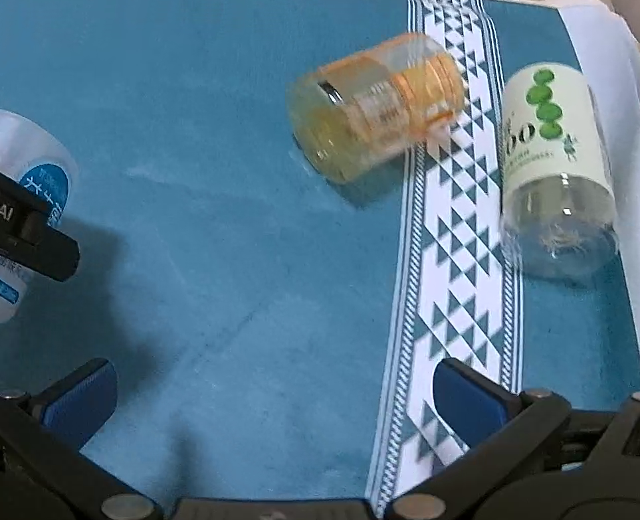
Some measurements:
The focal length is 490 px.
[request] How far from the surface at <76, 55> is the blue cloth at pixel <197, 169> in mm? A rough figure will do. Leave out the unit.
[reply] 145
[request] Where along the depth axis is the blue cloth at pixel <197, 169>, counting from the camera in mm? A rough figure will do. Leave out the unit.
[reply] 263
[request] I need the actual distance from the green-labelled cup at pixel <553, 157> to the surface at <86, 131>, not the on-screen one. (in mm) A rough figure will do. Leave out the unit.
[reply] 261
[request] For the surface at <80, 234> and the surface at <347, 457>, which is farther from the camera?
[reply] surface at <80, 234>
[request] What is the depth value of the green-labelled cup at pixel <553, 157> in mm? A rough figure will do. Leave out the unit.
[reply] 217
